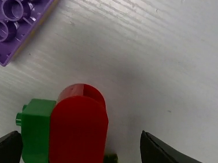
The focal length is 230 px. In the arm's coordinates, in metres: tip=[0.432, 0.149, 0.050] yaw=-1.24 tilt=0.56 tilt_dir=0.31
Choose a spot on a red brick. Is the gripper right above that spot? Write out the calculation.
Red brick: at (79, 122)
Spot straight below the gripper: (81, 134)
Gap right in the picture ~ -0.001 m
Gap up in the picture ~ 0.009 m
Picture right, in the arm's axes = (cos(yaw), sin(yaw)) = (cos(-1.24), sin(-1.24)) = (0.325, -0.946)
Picture up, in the arm's axes = (-sin(yaw), cos(yaw)) = (0.946, 0.325)
Move = gap right * picture right + gap up * picture up = -0.001 * (0.325, -0.946) + 0.009 * (0.946, 0.325) = (0.008, 0.004) m
Target = tip + move = (0.432, 0.149) + (0.008, 0.004) = (0.440, 0.153) m
Distance to move = sqrt(0.008**2 + 0.004**2) = 0.009 m
Lined up (within 0.02 m)? 0.009 < 0.02, so yes
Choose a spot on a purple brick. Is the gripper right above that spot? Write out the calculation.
Purple brick: at (14, 12)
Spot straight below the gripper: (81, 134)
Gap right in the picture ~ -0.041 m
Gap up in the picture ~ 0.077 m
Picture right, in the arm's axes = (cos(yaw), sin(yaw)) = (cos(-1.24), sin(-1.24)) = (0.325, -0.946)
Picture up, in the arm's axes = (-sin(yaw), cos(yaw)) = (0.946, 0.325)
Move = gap right * picture right + gap up * picture up = -0.041 * (0.325, -0.946) + 0.077 * (0.946, 0.325) = (0.060, 0.064) m
Target = tip + move = (0.432, 0.149) + (0.060, 0.064) = (0.492, 0.213) m
Distance to move = sqrt(0.060**2 + 0.064**2) = 0.088 m
Lined up (within 0.02 m)? 0.088 >= 0.02, so no
